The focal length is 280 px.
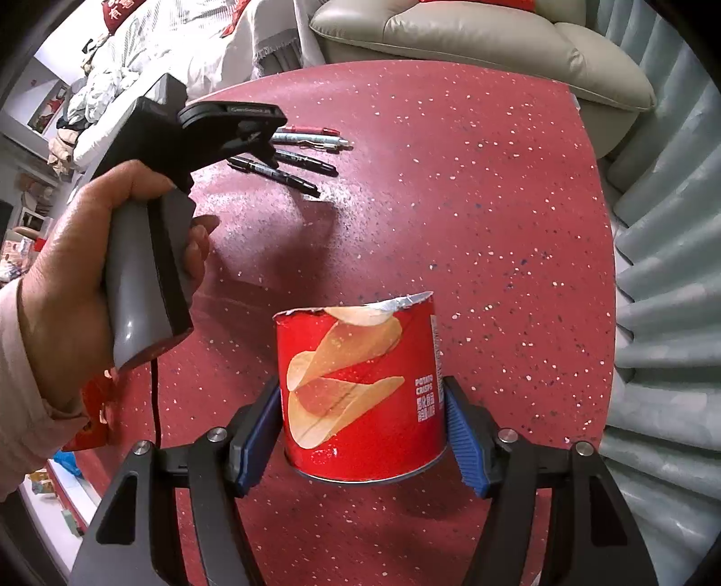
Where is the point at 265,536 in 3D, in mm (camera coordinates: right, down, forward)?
(-93, 217, 186)

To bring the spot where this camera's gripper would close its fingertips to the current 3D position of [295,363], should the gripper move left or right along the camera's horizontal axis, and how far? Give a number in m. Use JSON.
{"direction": "left", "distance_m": 0.022}

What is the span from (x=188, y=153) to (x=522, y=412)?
28.5cm

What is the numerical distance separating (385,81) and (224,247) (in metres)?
0.261

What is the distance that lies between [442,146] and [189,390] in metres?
0.333

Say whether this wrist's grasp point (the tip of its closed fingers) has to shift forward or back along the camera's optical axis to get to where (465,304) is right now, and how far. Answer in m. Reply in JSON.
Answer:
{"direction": "forward", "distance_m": 0.063}

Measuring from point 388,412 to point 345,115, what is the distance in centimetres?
29.0

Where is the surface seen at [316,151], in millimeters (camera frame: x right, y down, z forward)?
(-46, -155, 240)

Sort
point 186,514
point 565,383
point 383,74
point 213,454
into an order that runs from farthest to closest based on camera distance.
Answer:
point 383,74 > point 186,514 > point 565,383 > point 213,454

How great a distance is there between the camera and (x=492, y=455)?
0.210ft

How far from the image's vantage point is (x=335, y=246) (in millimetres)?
218

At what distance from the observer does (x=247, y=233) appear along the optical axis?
23.9 cm

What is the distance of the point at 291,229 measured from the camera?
0.753 ft

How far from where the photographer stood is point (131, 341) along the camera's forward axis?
0.290 ft

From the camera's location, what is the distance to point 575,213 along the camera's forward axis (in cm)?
18.3

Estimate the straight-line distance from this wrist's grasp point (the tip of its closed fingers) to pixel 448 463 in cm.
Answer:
10.8

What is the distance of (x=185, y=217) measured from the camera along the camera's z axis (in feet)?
0.464

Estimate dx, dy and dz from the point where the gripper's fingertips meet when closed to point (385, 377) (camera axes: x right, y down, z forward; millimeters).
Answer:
(5, -17, -52)

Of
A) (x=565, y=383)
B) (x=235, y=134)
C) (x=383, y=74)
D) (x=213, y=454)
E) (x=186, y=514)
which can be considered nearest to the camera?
(x=213, y=454)

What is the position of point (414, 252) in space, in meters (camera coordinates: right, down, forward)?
(0.039, -0.042, 0.206)

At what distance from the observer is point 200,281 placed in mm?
142

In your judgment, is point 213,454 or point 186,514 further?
point 186,514

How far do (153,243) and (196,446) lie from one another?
0.101m

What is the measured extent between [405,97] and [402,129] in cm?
5.6

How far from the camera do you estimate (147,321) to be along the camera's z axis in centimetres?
9.3

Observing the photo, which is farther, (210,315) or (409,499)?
(210,315)

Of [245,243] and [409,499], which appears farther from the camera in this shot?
[245,243]
